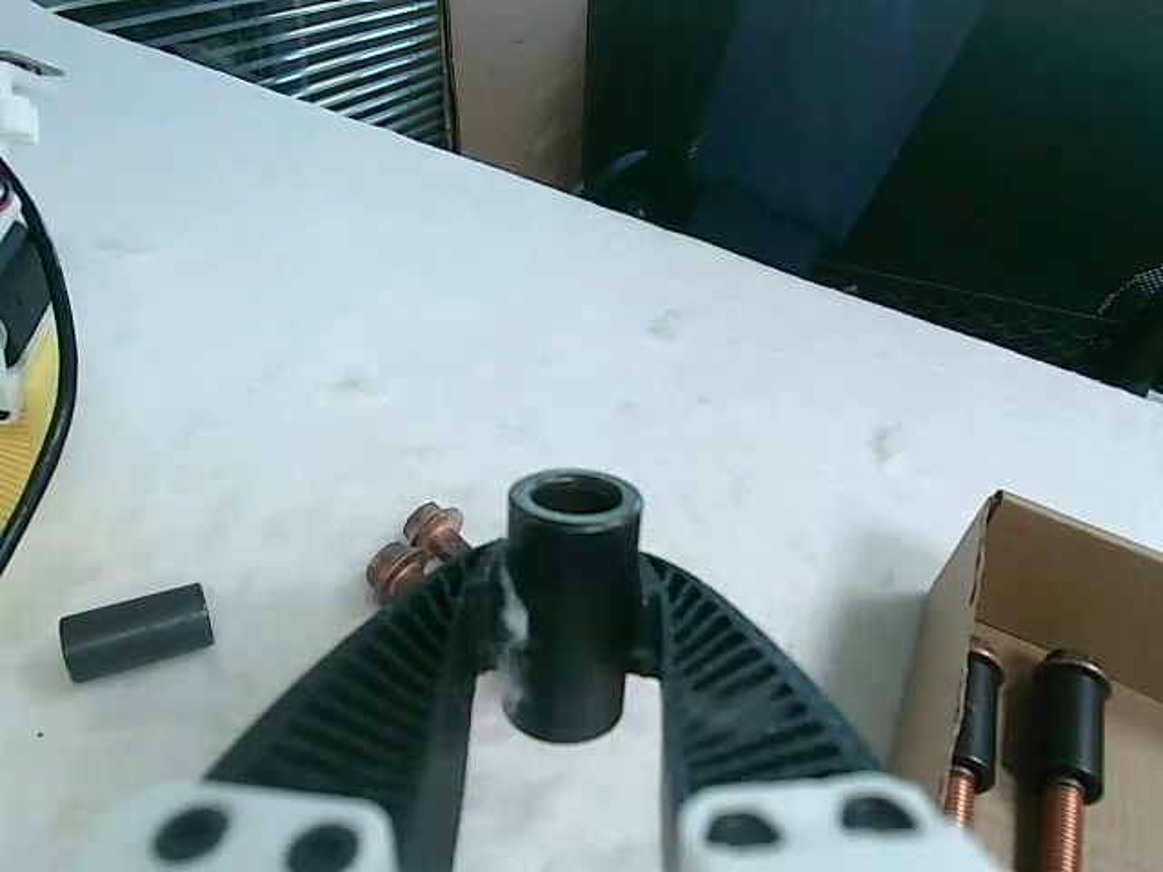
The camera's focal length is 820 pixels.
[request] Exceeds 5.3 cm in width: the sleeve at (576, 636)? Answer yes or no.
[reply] no
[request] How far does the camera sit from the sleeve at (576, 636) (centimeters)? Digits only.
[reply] 12.3
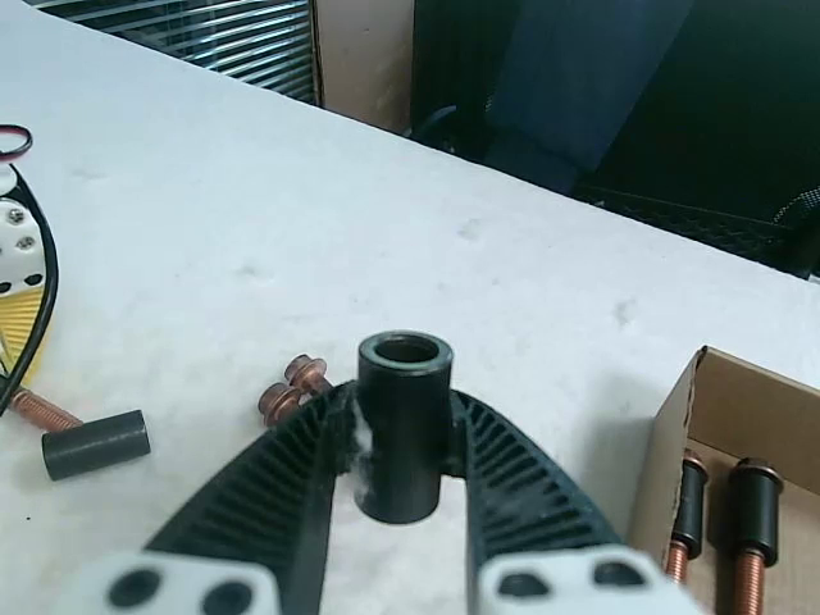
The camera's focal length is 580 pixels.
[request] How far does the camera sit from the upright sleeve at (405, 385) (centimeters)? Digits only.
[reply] 11.9
